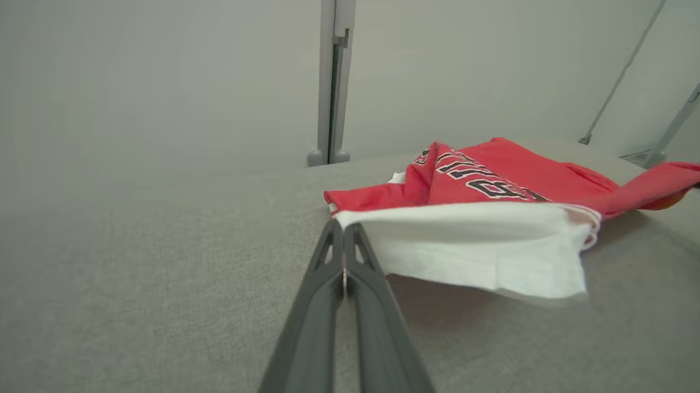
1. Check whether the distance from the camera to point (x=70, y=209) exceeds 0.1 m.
yes
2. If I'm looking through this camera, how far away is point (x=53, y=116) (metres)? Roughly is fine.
It's about 0.45 m away.
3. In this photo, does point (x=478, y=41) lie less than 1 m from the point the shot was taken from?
yes
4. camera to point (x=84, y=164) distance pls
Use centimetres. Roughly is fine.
Approximately 51 cm.
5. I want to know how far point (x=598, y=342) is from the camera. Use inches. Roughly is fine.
Close to 7 in.
